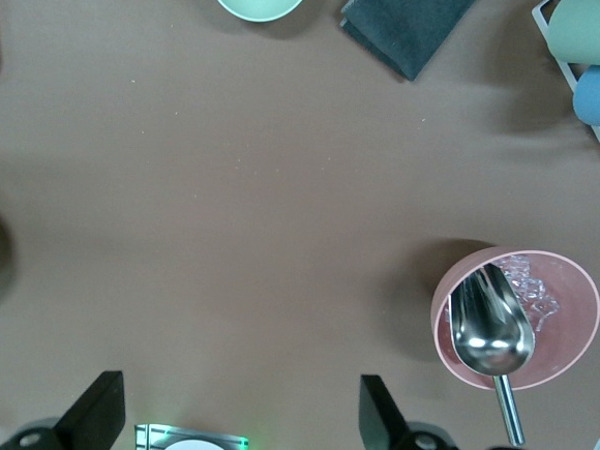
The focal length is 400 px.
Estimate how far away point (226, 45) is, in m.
0.491
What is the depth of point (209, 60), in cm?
49.7
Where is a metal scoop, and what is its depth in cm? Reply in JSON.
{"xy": [492, 335], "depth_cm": 51.4}
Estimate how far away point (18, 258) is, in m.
0.597
